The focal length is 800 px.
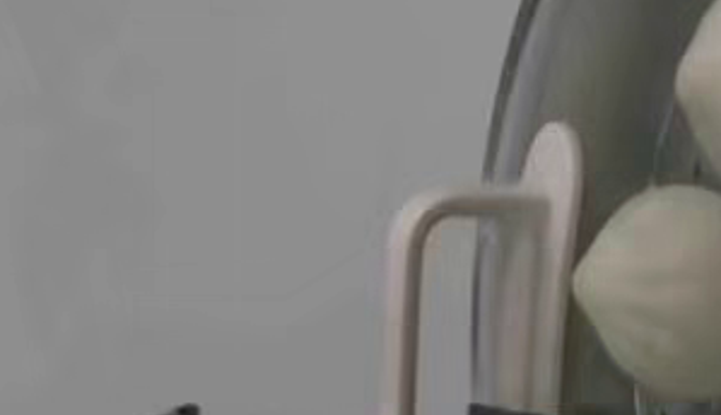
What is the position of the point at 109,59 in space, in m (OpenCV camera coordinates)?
(-0.162, -0.095, 0.504)

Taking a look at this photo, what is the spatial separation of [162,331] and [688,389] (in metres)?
0.333

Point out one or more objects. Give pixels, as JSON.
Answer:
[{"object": "handle", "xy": [403, 341]}]

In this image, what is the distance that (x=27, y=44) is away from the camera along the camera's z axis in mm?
501

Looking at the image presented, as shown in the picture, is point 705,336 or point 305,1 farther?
point 305,1

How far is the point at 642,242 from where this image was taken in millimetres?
288

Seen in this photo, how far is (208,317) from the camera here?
51.5 centimetres

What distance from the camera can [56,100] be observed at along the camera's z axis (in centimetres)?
50.3

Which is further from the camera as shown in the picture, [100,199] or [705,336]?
[100,199]

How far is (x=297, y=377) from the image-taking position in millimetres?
524

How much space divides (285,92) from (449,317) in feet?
0.600

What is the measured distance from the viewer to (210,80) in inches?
20.04

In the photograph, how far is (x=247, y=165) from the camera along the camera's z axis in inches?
20.23

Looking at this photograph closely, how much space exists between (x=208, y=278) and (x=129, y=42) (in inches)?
6.32

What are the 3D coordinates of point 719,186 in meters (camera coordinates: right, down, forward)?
(0.124, -0.007, 0.289)

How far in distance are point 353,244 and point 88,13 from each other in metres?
0.227

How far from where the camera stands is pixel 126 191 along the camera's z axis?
0.507 meters
